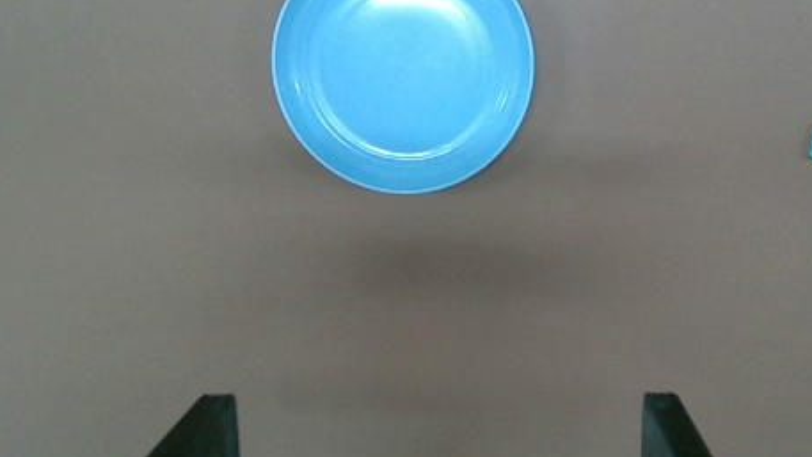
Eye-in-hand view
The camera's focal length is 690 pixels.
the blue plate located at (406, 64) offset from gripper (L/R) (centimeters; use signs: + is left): +5.2
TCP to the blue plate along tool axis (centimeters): 37.9
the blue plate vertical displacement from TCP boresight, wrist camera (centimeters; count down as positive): -9.4
